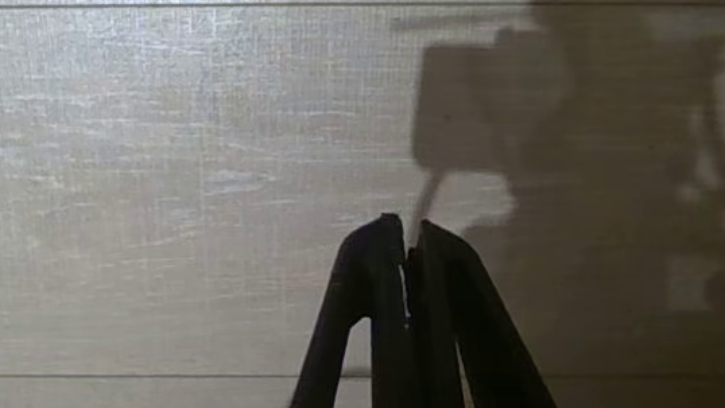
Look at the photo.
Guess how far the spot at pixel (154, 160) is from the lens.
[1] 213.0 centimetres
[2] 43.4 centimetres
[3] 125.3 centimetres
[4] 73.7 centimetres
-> 2
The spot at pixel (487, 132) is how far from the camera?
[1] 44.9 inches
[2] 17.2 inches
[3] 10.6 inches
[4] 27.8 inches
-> 2
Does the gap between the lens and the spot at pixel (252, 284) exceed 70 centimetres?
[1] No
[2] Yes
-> 1
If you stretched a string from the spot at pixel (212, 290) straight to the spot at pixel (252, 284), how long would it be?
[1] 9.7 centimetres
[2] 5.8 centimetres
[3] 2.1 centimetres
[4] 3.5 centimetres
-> 3
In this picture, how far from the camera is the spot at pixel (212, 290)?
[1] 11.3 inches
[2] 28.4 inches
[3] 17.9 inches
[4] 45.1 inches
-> 3
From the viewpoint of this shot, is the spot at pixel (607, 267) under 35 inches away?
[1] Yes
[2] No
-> 1
